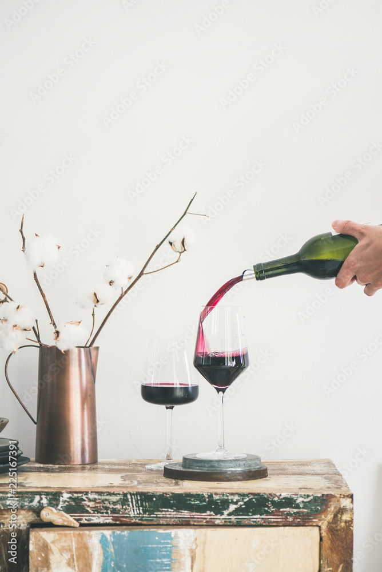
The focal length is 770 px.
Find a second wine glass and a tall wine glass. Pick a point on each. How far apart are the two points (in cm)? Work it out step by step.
Second wine glass: pixel (168, 384), depth: about 120.7 cm
Tall wine glass: pixel (221, 360), depth: about 113.3 cm
Offset across the image: about 9.2 cm
Depth offset = 120.7 - 113.3 = 7.4 cm
Total distance = sqrt(offset across the image^2 + depth offset^2) = sqrt(9.2^2 + 7.4^2) = 11.8 cm
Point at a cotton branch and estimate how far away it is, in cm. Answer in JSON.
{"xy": [141, 273], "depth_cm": 128.3}
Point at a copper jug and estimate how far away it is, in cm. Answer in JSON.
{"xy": [64, 405], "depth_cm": 122.8}
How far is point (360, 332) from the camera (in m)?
1.362
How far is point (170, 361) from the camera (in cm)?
121.5
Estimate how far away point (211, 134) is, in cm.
142.2
